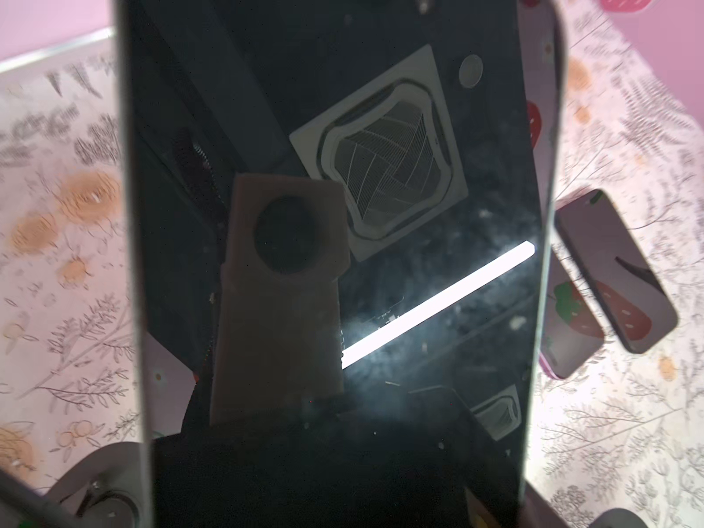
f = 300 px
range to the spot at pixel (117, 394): 19.3 centimetres.
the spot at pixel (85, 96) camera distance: 24.0 centimetres.
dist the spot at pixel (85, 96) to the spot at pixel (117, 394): 21.4 centimetres.
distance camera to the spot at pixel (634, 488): 22.6 centimetres.
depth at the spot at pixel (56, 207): 21.6 centimetres.
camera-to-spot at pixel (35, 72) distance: 24.1 centimetres.
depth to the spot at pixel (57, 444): 18.2 centimetres.
